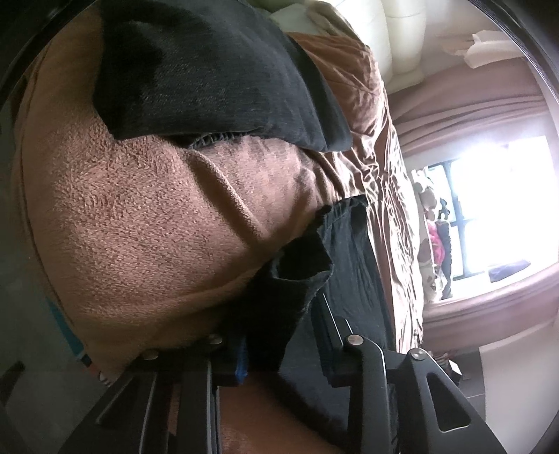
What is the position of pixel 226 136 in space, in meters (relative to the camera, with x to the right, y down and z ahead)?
(-0.035, -0.068, 0.125)

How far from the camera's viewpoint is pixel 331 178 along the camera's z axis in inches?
10.70

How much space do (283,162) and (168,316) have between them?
160 mm

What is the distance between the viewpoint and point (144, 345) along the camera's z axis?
2.47 inches

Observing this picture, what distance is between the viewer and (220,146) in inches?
4.77

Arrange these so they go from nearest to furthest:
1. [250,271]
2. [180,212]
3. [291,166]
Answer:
[180,212] → [250,271] → [291,166]

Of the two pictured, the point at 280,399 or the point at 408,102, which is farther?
the point at 408,102

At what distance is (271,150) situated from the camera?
0.175 m

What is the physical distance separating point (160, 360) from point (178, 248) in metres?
0.046

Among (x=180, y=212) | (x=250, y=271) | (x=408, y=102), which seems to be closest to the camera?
(x=180, y=212)

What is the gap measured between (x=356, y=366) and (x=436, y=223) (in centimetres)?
206.1

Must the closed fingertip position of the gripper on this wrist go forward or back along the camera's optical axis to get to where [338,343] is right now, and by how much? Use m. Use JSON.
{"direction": "back", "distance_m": 0.055}

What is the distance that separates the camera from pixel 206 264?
93 mm

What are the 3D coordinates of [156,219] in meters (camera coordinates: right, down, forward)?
(-0.050, -0.009, 0.076)

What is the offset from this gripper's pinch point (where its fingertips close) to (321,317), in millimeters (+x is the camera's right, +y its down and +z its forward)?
(19, -1, -39)

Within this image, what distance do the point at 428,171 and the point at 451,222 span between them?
65.8 cm

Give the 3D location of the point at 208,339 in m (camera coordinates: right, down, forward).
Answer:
(-0.028, 0.038, 0.075)

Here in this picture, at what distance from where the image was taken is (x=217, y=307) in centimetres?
9.3

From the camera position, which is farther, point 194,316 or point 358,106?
point 358,106

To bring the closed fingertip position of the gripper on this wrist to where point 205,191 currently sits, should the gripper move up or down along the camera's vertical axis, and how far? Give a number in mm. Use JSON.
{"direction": "up", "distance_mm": 60}

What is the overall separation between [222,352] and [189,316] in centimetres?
2.2

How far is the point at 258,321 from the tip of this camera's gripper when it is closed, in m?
0.038

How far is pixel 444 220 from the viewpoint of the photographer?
1.537 m

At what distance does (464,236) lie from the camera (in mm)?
1833

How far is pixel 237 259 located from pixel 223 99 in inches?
3.01

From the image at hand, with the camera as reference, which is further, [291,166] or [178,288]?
[291,166]

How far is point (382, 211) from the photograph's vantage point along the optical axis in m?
0.519
